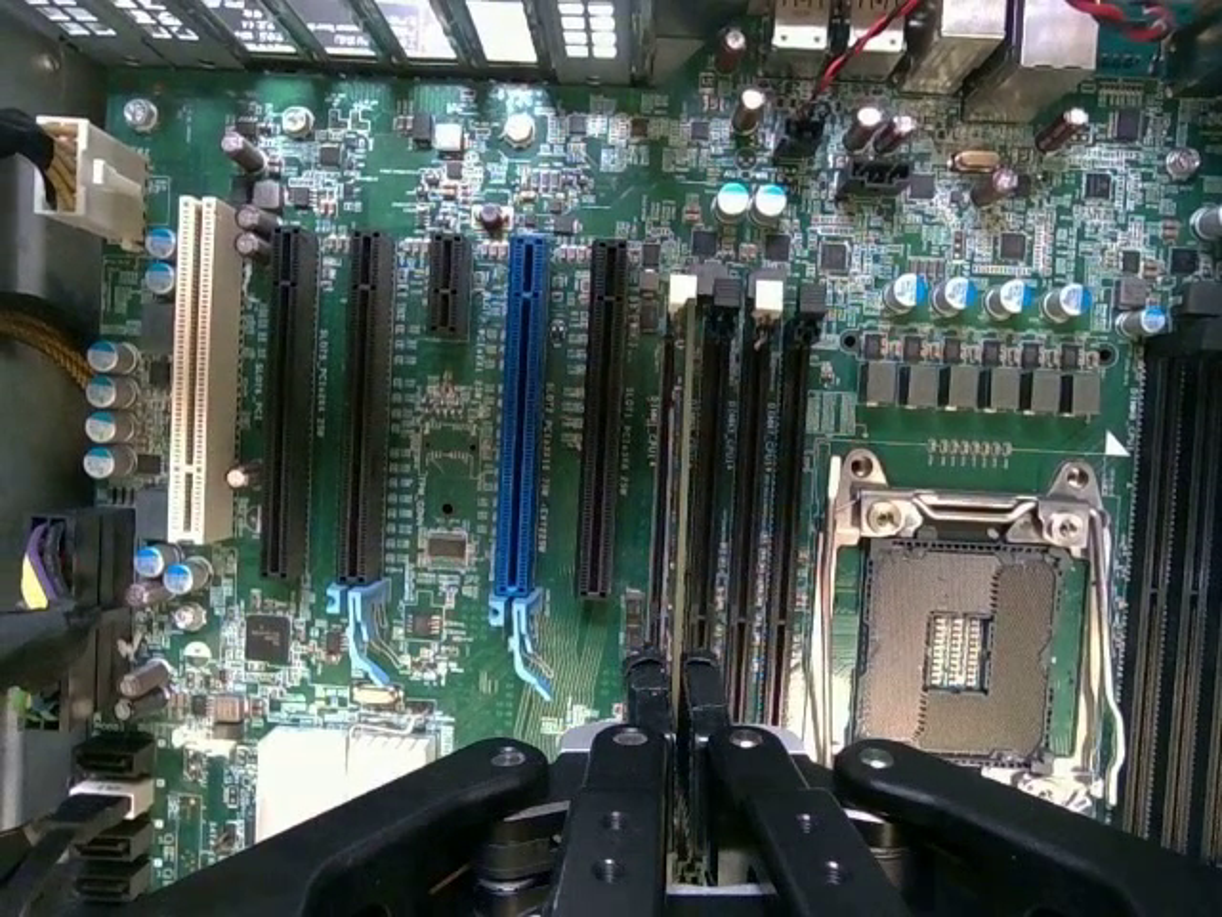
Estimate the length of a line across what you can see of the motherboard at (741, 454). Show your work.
Actual span ~ 26.9 cm
Edge pixels: (100, 478), (1136, 440)
Apparent span = sqrt((1136 - 100)**2 + (478 - 440)**2) = 1037 px
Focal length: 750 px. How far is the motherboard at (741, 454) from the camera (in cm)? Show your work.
Depth = focal length * actual span / apparent span = 750 * 26.9 / 1037 = 19.5 cm
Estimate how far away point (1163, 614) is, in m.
0.193
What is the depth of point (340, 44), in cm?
18.4
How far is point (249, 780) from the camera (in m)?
0.203
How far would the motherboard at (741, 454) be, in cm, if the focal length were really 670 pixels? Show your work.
Depth = focal length * actual span / apparent span = 670 * 26.9 / 1037 = 17.4 cm
